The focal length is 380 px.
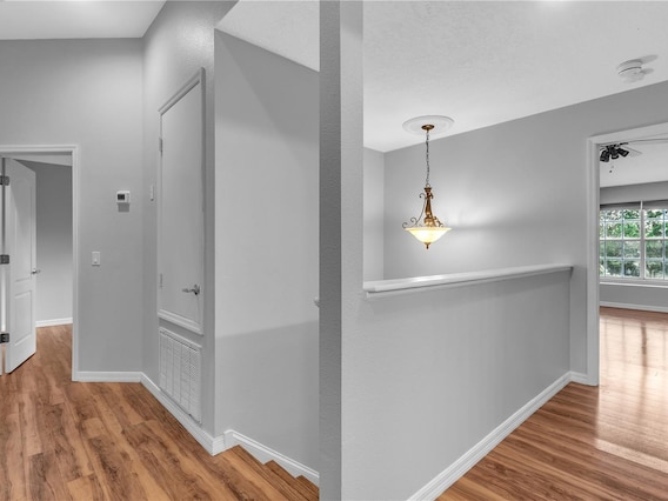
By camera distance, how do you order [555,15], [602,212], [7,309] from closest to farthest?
[555,15]
[7,309]
[602,212]

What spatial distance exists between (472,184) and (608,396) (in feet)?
7.61

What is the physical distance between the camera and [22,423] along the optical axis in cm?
243

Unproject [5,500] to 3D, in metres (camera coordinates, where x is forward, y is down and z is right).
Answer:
(1.72, 1.11, -1.46)

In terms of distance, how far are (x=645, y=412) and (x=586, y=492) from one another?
130 centimetres

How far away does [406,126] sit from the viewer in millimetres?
3926

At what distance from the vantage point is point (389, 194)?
16.4ft

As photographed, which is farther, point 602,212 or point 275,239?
point 602,212

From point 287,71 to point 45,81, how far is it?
7.44 ft

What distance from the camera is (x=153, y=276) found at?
3.04m

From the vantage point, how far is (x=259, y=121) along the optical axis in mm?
2392

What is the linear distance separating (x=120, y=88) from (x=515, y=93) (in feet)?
11.1

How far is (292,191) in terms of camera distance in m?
2.59

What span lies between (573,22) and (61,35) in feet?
12.7

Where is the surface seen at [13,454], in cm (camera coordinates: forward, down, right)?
(208, 110, -173)

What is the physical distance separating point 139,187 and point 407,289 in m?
2.72

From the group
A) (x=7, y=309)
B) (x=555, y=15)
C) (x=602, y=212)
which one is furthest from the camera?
(x=602, y=212)

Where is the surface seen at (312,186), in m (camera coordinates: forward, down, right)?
(2.73, -0.47, -0.15)

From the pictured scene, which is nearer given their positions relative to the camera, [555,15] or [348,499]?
[348,499]

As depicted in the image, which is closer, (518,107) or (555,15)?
(555,15)

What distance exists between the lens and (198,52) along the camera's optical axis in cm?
236

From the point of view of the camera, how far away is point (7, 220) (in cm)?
344

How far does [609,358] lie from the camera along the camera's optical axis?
3.94 metres
